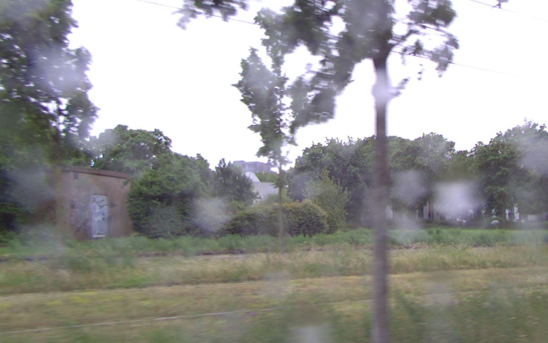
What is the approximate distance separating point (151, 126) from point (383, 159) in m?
35.2

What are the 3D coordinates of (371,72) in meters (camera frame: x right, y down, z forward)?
(0.75, -0.72, 3.60)

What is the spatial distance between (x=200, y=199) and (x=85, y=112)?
13.6 meters

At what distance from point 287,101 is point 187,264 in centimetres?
546

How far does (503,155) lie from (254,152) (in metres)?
37.9

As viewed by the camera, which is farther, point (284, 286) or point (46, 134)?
point (46, 134)

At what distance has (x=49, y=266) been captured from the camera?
37.5ft

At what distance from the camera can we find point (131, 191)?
78.4ft

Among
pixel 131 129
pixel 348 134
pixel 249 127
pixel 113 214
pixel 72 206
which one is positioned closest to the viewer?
pixel 249 127

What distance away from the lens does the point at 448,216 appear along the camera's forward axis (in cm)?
7127

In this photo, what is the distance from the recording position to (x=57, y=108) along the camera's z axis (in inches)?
479

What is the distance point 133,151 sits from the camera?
36.5 m

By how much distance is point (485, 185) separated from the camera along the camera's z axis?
4496 cm

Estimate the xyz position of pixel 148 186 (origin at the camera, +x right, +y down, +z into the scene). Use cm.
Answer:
(-593, 70, 2350)

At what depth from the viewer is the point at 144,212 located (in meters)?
23.9

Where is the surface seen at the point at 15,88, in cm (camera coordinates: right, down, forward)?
(-611, -188, 1219)

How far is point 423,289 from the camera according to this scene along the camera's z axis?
30.2 feet

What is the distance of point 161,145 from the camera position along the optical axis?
37.9 m

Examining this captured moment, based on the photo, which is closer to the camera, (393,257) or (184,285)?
(184,285)

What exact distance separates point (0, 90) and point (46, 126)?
44.6 inches

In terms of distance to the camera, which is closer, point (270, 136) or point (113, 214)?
point (270, 136)

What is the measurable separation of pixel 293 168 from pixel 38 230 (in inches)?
1214

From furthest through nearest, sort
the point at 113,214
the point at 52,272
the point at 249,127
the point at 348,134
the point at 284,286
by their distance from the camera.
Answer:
the point at 348,134 > the point at 113,214 > the point at 249,127 > the point at 52,272 > the point at 284,286
